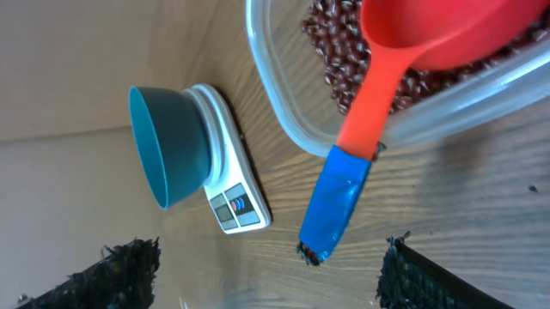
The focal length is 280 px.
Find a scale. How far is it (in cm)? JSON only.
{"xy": [232, 189], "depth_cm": 37.2}
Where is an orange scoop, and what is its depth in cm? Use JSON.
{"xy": [426, 34], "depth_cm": 10.3}
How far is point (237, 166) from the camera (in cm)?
34.2
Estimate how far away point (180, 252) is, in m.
0.860
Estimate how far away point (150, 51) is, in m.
0.637
